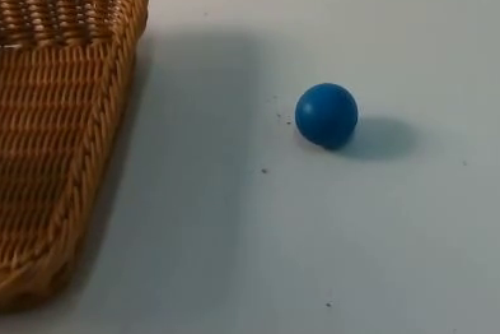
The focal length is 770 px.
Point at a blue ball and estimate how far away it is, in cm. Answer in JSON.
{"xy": [327, 115], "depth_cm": 49.8}
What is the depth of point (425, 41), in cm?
59.6
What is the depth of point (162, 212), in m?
0.498
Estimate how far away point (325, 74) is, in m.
0.577
